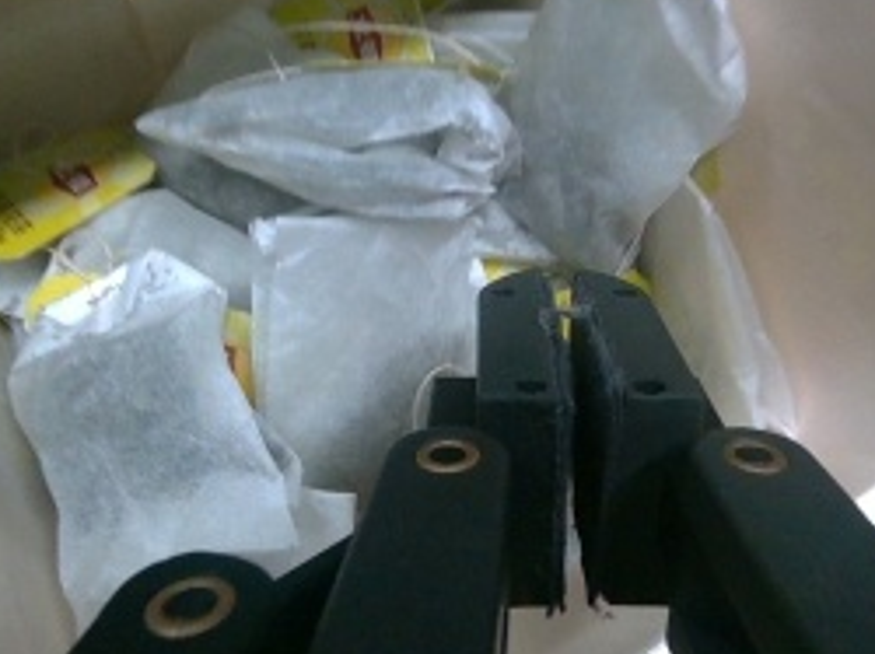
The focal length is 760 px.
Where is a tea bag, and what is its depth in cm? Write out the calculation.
Location: (628, 85)
Endpoints: (532, 29), (699, 156)
Span in pixels = √((699 − 532)² + (156 − 29)²) = 210 px
Physical span ≈ 3.5 cm
Depth = focal length × physical span ÷ span in pixels = 760 × 3.5 ÷ 210 = 12.7 cm
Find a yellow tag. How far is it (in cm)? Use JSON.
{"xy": [47, 190], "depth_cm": 13.6}
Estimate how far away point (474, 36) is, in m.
0.156
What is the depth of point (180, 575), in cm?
6.1
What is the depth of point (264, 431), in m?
0.121
